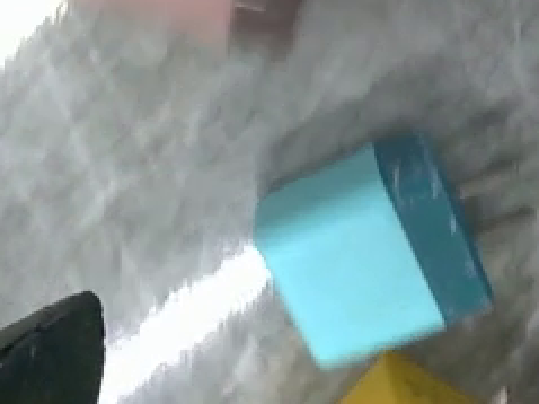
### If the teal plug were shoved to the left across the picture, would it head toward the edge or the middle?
the middle

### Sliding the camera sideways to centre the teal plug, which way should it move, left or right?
right

